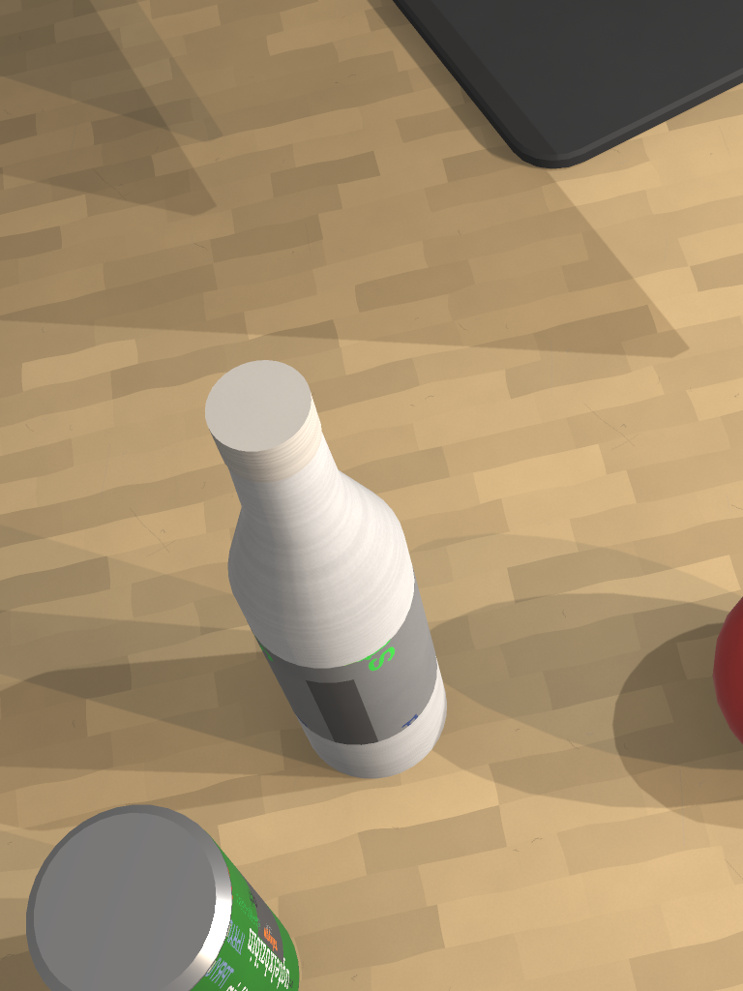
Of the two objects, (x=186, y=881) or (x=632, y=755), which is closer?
(x=186, y=881)

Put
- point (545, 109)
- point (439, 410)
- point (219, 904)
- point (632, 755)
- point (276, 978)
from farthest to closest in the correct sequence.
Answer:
1. point (545, 109)
2. point (439, 410)
3. point (632, 755)
4. point (276, 978)
5. point (219, 904)

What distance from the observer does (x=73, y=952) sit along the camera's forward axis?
1.466 ft

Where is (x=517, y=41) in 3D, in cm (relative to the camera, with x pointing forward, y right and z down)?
(76.3, 7.6, -23.7)

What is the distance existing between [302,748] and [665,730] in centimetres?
14.6

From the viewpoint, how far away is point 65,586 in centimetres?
65.2

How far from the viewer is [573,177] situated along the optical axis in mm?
726

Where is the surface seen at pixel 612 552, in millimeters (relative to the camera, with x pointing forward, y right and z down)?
(622, 103, 24)

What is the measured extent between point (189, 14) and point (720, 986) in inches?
22.95

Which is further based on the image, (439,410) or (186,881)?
(439,410)

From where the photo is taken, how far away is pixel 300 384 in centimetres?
40.5

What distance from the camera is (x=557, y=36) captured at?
0.761m

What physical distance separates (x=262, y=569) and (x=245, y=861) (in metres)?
0.175

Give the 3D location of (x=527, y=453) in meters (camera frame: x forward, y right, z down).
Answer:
(0.652, 0.070, -0.019)

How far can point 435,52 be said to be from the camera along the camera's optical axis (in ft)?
2.545

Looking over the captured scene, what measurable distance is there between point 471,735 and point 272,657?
124 mm

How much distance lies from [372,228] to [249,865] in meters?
0.320

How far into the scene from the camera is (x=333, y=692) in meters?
0.508

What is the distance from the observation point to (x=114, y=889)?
0.455 meters

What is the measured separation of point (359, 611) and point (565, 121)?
362 mm

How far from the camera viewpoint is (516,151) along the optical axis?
0.733 m

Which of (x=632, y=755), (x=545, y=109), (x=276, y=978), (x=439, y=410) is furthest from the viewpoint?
(x=545, y=109)

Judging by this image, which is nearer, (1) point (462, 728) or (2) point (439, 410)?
(1) point (462, 728)
